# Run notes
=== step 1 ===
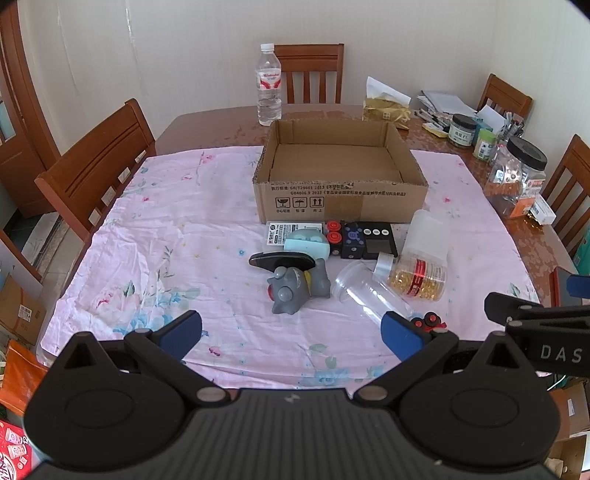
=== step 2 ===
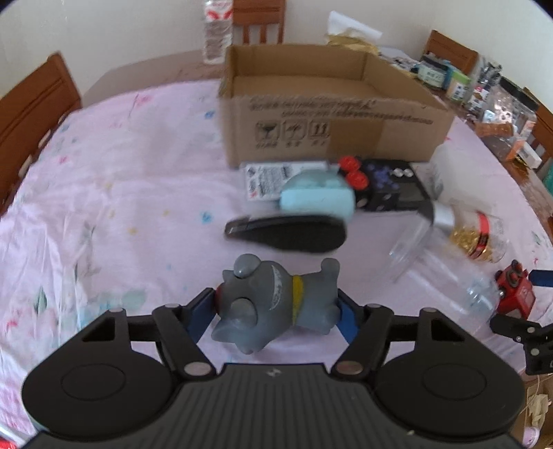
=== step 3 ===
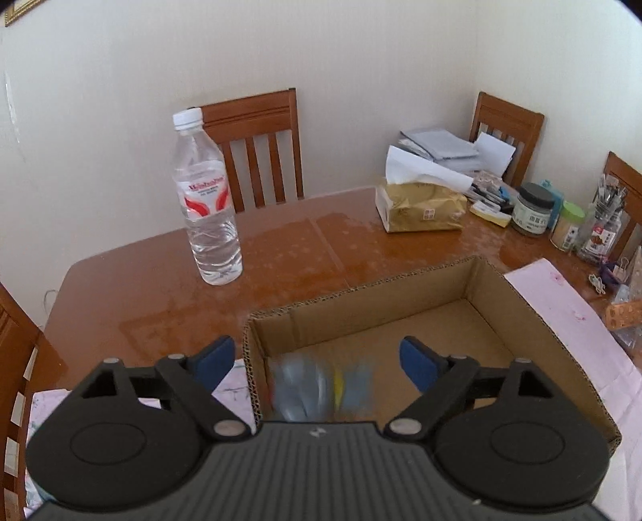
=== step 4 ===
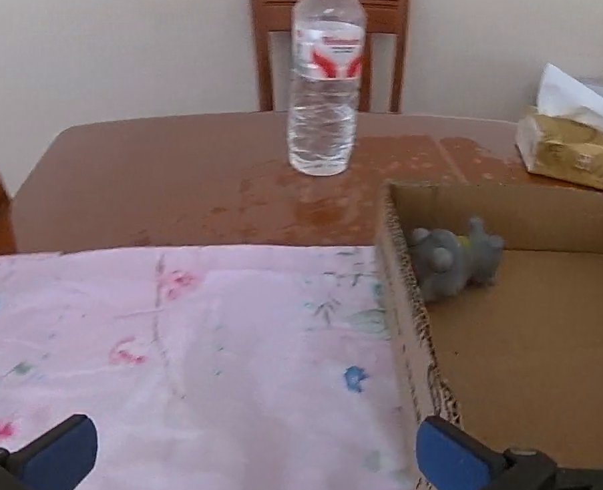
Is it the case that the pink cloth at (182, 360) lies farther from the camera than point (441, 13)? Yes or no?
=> no
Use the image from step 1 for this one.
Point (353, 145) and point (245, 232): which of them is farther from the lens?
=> point (353, 145)
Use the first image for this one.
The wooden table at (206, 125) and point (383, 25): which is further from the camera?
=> point (383, 25)
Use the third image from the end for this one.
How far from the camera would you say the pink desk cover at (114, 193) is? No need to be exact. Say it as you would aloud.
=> two hundred fifteen millimetres
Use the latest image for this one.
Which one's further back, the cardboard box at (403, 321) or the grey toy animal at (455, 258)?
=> the grey toy animal
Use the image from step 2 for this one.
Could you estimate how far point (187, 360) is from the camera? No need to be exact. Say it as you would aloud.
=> sixty-two millimetres
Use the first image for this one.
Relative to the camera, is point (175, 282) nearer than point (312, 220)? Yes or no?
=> yes
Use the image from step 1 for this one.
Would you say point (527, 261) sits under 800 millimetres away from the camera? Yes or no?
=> yes
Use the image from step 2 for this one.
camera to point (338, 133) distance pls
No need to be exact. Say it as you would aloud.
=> two hundred twenty-two millimetres
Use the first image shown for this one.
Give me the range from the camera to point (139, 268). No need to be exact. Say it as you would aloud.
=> three hundred fifty-nine millimetres
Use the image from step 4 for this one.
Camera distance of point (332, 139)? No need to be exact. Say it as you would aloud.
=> four hundred seventy-three millimetres
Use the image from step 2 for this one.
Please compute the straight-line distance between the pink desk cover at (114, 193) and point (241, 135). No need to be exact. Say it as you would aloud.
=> one hundred thirty-six millimetres
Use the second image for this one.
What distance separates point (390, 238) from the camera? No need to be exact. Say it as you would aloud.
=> two hundred one millimetres
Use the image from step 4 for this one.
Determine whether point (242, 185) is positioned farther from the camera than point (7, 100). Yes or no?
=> no
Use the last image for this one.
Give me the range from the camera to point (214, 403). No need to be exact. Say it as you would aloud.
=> two hundred seventy-one millimetres
